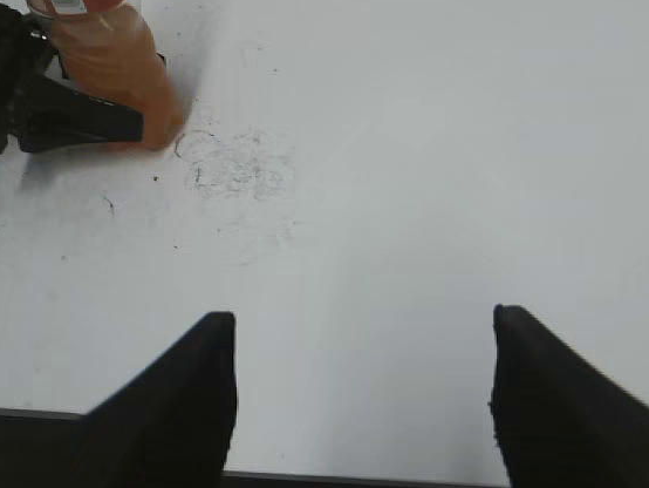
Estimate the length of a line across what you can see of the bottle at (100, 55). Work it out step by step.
Real size: about 5.3 cm
Opposite edges: (67, 71), (150, 32)
Apparent size = sqrt((150 - 67)^2 + (71 - 32)^2) = 92 px
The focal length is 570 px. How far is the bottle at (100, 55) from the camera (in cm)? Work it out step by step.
Depth = focal length * real size / apparent size = 570 * 5.3 / 92 = 32.8 cm
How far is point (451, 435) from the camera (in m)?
0.306
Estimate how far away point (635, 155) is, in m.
0.411
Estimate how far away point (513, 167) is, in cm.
40.4
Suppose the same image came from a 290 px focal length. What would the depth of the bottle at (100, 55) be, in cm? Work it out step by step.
Depth = focal length * real size / apparent size = 290 * 5.3 / 92 = 16.7 cm
